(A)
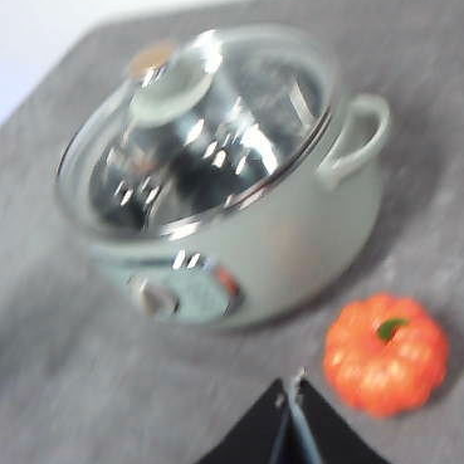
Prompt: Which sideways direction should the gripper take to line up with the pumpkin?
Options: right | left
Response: right

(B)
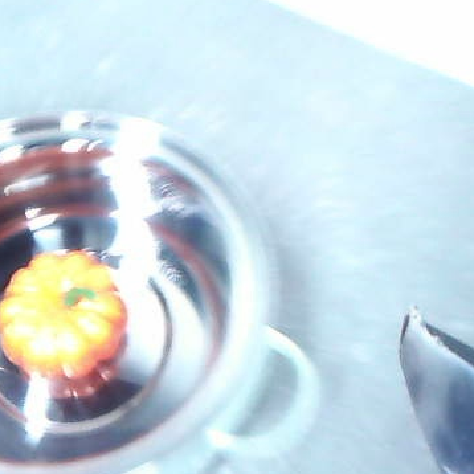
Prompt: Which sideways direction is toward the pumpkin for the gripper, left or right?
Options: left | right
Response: left

